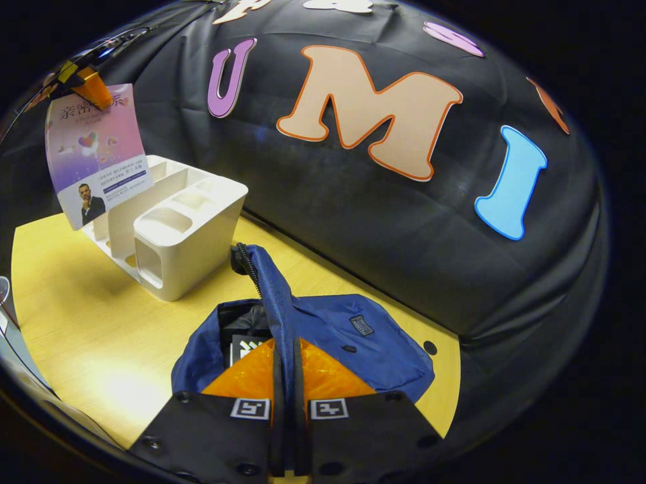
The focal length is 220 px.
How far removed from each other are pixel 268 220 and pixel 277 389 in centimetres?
58.3

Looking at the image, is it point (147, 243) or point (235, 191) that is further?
point (235, 191)

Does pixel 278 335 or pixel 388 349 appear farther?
pixel 388 349

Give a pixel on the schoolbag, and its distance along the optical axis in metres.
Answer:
(328, 336), 0.344 metres

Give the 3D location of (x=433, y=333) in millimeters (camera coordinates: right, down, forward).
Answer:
(342, 297, 531)

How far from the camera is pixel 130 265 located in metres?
0.293

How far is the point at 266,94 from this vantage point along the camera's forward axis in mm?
396

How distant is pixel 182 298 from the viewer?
31.4 centimetres

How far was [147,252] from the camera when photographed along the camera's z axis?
0.830ft

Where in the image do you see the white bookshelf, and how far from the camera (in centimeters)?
(173, 228), 29.3 centimeters

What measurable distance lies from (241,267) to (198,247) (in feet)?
0.655

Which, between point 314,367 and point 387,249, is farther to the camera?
point 387,249

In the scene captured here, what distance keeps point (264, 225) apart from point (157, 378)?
56.4 centimetres

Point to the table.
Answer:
(79, 316)

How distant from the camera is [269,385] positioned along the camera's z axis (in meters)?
0.078

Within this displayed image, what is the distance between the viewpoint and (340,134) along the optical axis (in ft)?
1.376

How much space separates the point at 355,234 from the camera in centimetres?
54.3

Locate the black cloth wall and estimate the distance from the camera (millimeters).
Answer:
(369, 222), 511 millimeters

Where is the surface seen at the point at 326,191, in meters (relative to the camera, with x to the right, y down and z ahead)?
(0.010, -0.140, 0.515)

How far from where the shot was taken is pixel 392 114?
1.157 ft

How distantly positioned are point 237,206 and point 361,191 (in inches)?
10.85
